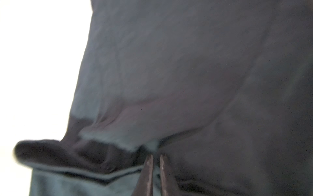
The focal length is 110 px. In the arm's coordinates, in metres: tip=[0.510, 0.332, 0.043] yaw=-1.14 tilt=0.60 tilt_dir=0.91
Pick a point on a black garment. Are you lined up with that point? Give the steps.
Black garment: at (169, 68)
Spot straight below the gripper: (159, 154)
Gap right in the picture ~ 0.011 m
Gap up in the picture ~ 0.079 m
Picture right, in the arm's axes = (cos(yaw), sin(yaw)) = (cos(-1.14), sin(-1.14)) = (0.418, -0.909)
Picture up, in the arm's axes = (-sin(yaw), cos(yaw)) = (0.909, 0.418)
Move = gap right * picture right + gap up * picture up = 0.011 * (0.418, -0.909) + 0.079 * (0.909, 0.418) = (0.076, 0.023) m
Goal = tip + move = (0.510, 0.332) + (0.076, 0.023) = (0.586, 0.355) m
Distance to move = sqrt(0.076**2 + 0.023**2) = 0.079 m
Lined up (within 0.02 m)? 0.079 >= 0.02, so no
